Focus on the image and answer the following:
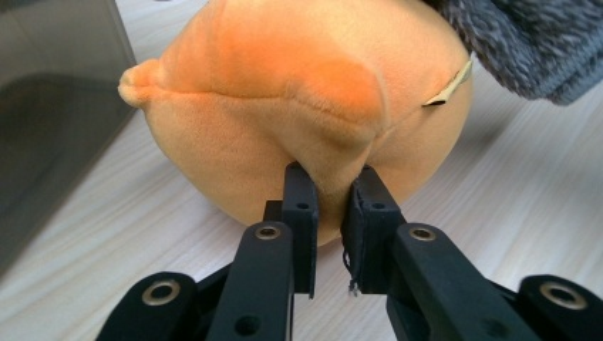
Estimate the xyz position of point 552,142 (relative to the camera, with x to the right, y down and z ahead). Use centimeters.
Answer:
(16.7, -1.9, 20.4)

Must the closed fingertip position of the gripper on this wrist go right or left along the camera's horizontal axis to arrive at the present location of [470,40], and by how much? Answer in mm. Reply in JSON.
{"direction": "right", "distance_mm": 60}

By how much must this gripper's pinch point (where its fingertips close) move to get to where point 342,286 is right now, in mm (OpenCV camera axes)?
(10, 48, 34)

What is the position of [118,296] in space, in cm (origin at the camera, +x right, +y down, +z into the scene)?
(-8.6, 5.9, 14.4)

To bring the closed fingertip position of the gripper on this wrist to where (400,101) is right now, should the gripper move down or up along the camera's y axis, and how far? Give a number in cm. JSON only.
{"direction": "up", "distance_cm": 2.8}

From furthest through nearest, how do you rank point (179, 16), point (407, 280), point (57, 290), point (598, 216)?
1. point (179, 16)
2. point (598, 216)
3. point (57, 290)
4. point (407, 280)

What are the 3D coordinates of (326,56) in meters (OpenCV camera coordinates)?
(0.008, -0.036, 0.096)

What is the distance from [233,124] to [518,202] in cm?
16.9

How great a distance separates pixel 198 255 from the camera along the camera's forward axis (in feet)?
0.514

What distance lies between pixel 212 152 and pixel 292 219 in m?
0.042

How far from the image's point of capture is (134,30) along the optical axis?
11.71 inches

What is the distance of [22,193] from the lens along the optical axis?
0.152m

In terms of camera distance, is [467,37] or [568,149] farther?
[568,149]

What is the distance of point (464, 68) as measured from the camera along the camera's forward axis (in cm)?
11.4

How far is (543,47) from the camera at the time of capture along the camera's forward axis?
0.121 metres

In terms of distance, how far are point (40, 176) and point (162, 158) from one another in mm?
61

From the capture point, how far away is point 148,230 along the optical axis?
0.543ft

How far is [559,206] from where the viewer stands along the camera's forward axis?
173 mm

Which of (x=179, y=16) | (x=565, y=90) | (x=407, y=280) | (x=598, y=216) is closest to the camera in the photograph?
(x=407, y=280)

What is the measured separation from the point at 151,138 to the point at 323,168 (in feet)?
0.522

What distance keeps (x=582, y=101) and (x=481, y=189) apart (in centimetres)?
13.1

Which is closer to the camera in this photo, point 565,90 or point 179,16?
point 565,90

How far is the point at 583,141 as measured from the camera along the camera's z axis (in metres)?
0.204

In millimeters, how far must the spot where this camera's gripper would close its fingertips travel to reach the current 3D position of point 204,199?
92

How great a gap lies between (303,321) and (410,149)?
0.292ft

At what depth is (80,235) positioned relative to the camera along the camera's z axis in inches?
6.44

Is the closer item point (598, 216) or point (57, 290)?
point (57, 290)
